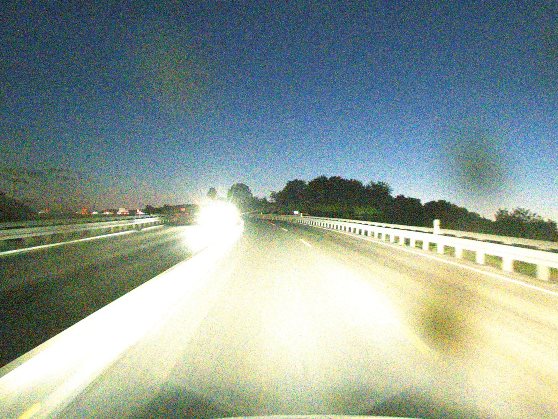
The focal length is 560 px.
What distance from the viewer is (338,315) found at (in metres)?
8.20

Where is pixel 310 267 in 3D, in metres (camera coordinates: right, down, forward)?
(0.84, 1.46, 14.86)

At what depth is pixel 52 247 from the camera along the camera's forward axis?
21035 millimetres

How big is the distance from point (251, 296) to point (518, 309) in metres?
4.40

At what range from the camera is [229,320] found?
779cm

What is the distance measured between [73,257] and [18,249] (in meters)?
2.99

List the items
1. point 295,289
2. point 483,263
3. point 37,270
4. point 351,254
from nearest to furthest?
1. point 295,289
2. point 37,270
3. point 483,263
4. point 351,254

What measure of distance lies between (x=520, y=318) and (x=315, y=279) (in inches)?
198

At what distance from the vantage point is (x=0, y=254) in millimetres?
17456

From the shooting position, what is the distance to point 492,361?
18.9 feet

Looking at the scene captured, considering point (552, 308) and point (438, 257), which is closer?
point (552, 308)

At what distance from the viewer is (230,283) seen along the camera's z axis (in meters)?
11.6

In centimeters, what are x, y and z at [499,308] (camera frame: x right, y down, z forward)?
(354, 151, 897)

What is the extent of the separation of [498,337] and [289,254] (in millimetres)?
12767

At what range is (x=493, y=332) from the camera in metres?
7.21

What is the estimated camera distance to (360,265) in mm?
15632

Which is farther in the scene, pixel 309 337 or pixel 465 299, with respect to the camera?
pixel 465 299

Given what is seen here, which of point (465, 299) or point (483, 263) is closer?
point (465, 299)

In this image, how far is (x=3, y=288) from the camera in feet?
35.0

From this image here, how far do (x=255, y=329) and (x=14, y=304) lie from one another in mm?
4191

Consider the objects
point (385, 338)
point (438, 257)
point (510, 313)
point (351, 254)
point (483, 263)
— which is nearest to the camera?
point (385, 338)

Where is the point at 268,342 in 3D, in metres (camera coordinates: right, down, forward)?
(-0.12, 1.47, 6.54)

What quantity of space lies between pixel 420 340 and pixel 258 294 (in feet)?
13.4
